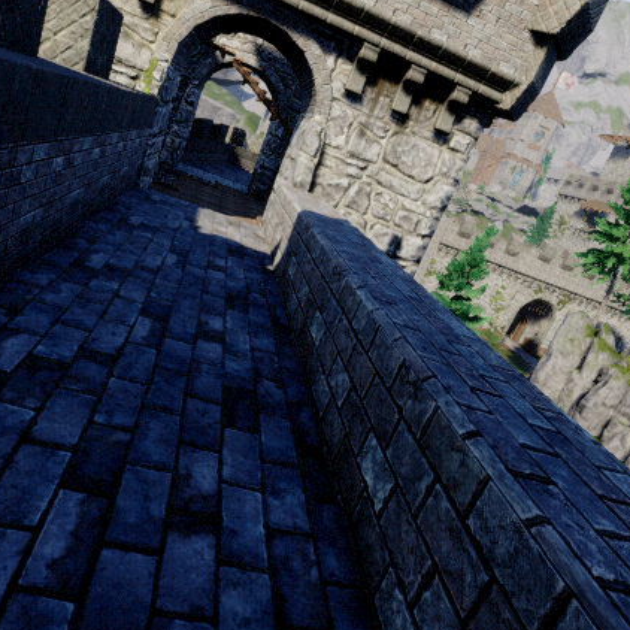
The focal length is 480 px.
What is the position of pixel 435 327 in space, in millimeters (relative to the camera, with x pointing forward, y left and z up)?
(3440, -847, -83)

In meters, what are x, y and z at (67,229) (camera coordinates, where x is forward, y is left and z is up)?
(5.26, 2.81, 0.98)

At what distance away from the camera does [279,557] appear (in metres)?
2.44

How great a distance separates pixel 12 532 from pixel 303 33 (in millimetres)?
9032

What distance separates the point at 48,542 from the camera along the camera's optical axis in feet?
6.57

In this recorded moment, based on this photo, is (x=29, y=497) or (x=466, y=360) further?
(x=466, y=360)

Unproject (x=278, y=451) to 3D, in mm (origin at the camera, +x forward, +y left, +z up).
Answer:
(3186, 247, -894)

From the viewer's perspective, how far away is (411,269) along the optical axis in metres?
10.9

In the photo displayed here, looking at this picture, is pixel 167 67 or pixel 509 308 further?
pixel 509 308

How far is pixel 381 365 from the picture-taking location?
116 inches

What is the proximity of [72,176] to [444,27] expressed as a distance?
7234mm

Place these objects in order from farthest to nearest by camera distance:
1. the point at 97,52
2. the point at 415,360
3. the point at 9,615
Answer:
the point at 97,52 → the point at 415,360 → the point at 9,615

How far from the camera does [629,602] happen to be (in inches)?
56.1

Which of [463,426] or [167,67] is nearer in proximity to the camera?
[463,426]

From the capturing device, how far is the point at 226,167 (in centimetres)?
2364

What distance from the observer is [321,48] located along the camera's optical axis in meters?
8.77

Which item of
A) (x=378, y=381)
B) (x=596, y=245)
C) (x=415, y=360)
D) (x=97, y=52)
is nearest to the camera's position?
(x=415, y=360)

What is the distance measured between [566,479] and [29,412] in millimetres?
2658

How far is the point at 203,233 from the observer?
7678mm

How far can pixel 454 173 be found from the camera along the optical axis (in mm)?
10182

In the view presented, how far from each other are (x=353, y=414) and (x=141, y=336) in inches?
74.3

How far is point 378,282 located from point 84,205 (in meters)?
3.84

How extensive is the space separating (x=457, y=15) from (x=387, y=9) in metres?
1.32
